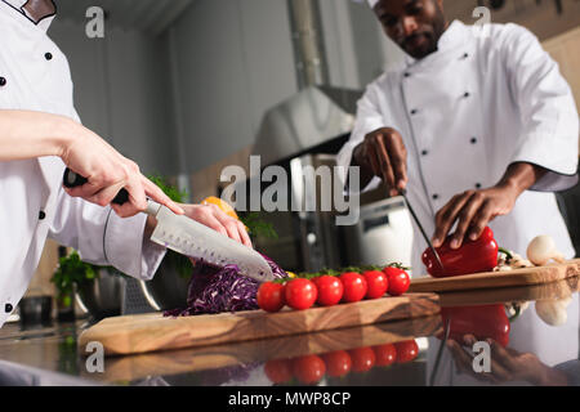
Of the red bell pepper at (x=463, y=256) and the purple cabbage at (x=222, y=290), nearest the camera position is the purple cabbage.
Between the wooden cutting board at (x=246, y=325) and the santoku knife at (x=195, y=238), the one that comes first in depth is the wooden cutting board.
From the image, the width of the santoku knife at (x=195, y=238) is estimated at 4 cm.
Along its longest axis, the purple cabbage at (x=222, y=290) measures 15 cm.
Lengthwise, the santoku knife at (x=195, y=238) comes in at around 28 cm.
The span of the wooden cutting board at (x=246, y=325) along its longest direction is 36 cm.
